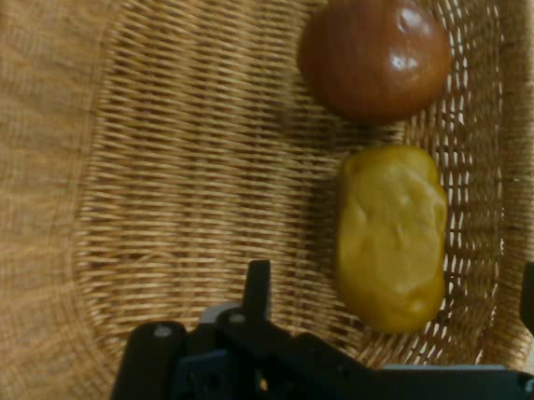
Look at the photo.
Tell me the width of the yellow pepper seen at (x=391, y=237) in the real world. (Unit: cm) It's about 5.0 cm across.
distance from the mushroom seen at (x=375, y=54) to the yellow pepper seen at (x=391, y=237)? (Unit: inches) About 3.4 in.
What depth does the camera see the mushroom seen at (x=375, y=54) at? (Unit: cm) Its depth is about 26.8 cm.
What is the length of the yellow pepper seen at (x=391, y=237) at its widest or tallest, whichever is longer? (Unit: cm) close to 9.1 cm
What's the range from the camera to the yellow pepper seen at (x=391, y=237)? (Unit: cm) Close to 26.2 cm.
